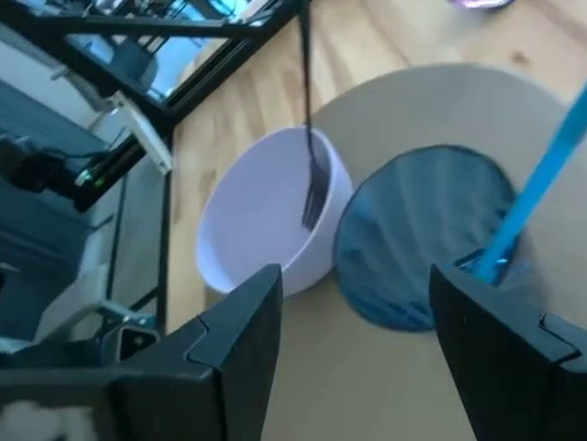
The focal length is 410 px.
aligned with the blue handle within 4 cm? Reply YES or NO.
NO
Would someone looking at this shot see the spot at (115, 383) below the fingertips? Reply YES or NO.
YES.
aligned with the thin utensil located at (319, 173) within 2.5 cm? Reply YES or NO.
NO
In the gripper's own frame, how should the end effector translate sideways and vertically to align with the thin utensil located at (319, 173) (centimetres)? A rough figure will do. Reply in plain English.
To line the gripper up with the thin utensil located at (319, 173) in its own frame, it should move 2 cm to the left and 3 cm down.
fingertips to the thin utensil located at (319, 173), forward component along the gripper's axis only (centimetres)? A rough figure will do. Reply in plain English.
The along-axis distance from the fingertips to the thin utensil located at (319, 173) works out to 25 cm.
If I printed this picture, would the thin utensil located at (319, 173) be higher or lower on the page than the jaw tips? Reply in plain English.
The thin utensil located at (319, 173) is higher in the picture.
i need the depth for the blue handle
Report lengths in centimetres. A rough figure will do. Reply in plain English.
Along the camera's viewing axis, the blue handle is 10 cm out.
